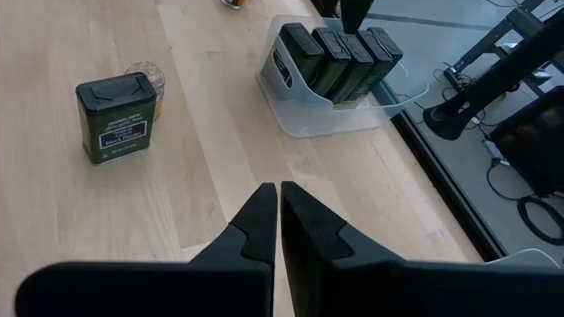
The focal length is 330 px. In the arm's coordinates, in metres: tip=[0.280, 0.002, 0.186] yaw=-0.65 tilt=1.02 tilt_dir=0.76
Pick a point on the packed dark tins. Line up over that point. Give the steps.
Packed dark tins: at (339, 57)
Spot straight below the gripper: (198, 303)
Error right in the image ≈ 0.134 m
Error up in the image ≈ 0.254 m
Image right, in the arm's axes = (cos(yaw), sin(yaw)) = (cos(-0.65), sin(-0.65)) = (0.796, -0.605)
Image up, in the arm's axes = (-sin(yaw), cos(yaw)) = (0.605, 0.796)
Move = error right · image right + error up · image up = 0.134 · (0.796, -0.605) + 0.254 · (0.605, 0.796) = (0.260, 0.121) m
Goal = tip + move = (0.280, 0.002) + (0.260, 0.121) = (0.540, 0.123) m
Length of the move = √(0.260² + 0.121²) = 0.287 m
Lined up before the move (within 0.02 m)? 0.287 ≥ 0.02, so no
